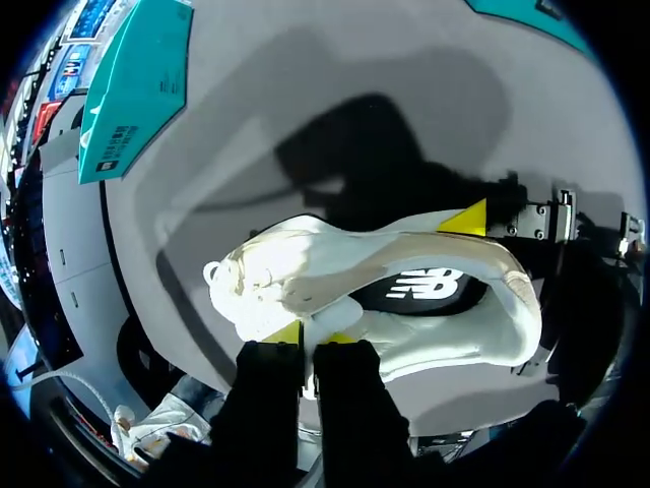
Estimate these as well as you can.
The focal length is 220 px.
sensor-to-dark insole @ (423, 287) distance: 141 millimetres
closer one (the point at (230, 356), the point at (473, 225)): The point at (473, 225)
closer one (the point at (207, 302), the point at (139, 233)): The point at (207, 302)
